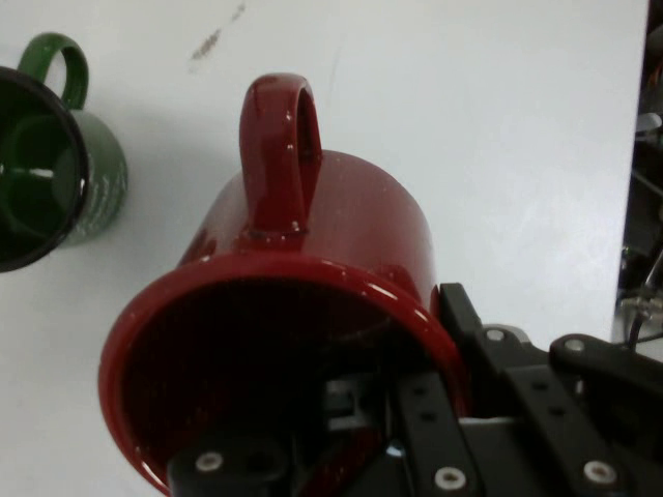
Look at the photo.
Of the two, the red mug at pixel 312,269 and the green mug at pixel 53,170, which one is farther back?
The green mug
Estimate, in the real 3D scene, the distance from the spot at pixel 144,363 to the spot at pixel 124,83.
22.6 cm
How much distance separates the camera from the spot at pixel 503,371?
12.5 cm
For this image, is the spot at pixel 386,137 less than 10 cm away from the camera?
No
